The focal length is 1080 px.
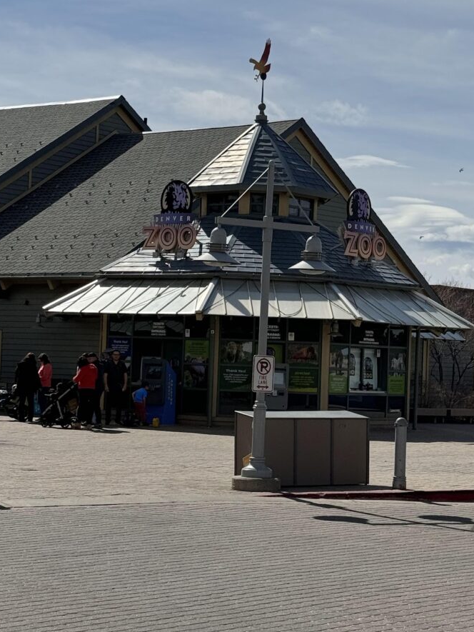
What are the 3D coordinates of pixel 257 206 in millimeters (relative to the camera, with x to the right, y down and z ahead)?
(580, -3136, 30909)

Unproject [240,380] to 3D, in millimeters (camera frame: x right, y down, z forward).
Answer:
(104, 1714, 28591)

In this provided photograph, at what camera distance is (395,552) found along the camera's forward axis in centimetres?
1097

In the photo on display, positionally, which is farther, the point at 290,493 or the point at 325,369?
the point at 325,369

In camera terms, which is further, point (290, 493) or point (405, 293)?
point (405, 293)

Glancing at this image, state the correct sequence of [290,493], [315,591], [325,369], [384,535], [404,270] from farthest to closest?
[404,270]
[325,369]
[290,493]
[384,535]
[315,591]

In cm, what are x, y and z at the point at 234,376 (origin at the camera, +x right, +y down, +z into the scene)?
(-7, 160, 2859)

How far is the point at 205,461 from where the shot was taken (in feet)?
65.0

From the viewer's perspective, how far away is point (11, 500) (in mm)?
13672

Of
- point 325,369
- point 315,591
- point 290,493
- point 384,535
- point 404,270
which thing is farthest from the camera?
point 404,270

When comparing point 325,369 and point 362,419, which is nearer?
point 362,419

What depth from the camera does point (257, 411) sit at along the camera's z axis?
15.8 meters

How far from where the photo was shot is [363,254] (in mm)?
31067

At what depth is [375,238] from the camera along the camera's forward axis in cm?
3177

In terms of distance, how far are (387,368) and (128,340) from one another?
285 inches

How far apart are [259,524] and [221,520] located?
493 mm

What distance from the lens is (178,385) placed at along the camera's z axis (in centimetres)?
2903

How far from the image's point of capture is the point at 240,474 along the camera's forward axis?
54.3 ft

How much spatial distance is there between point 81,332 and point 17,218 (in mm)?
7000

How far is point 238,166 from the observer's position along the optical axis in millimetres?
31429

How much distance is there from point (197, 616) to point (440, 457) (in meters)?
15.6

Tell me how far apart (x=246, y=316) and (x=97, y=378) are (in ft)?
14.1

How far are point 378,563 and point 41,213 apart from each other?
2768cm
